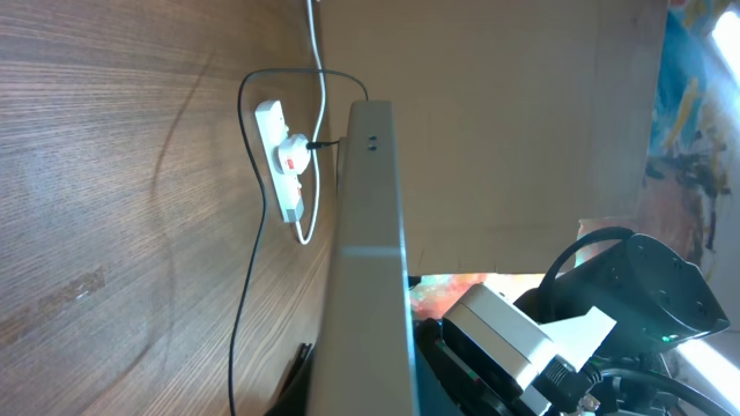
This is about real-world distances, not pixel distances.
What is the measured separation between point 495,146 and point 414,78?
265 mm

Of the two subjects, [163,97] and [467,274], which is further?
[467,274]

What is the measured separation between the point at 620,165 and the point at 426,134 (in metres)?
0.49

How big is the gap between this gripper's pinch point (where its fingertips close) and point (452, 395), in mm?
119

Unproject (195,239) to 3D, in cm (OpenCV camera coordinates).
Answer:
(-18.2, 3.2, 38.8)

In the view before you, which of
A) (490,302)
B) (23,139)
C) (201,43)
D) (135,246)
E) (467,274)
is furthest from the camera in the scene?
(467,274)

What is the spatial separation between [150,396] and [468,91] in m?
0.85

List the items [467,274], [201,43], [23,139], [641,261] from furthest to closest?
[467,274], [201,43], [23,139], [641,261]

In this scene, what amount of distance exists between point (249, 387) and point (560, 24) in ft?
3.11

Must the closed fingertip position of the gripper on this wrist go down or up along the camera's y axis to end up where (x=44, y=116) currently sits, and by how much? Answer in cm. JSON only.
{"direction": "up", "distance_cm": 9.2}

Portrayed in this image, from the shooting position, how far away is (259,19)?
55.0 centimetres

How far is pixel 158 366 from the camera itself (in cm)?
33.2

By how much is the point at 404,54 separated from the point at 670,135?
90.31 inches

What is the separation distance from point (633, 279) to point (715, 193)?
301.9 centimetres

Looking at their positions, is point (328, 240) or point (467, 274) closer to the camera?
point (328, 240)

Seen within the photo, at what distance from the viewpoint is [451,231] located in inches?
40.73

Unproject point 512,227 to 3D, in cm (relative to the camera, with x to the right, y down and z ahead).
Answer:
(38.4, 4.9, 101.5)

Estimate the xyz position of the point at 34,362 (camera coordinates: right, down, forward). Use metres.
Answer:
(-0.204, 0.093, 0.225)

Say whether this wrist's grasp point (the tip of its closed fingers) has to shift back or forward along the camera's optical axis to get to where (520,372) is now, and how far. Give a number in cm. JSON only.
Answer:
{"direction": "forward", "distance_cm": 4.8}

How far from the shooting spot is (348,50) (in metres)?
0.90

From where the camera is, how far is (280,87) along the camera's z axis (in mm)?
629

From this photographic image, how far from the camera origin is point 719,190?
7.773 feet

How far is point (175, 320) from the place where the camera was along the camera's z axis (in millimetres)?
354

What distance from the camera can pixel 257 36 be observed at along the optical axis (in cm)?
54.0

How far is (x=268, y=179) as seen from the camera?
0.57 meters

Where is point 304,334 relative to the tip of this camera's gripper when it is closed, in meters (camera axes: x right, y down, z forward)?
(-0.130, 0.214, 0.643)

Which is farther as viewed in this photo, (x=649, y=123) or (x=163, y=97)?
(x=649, y=123)
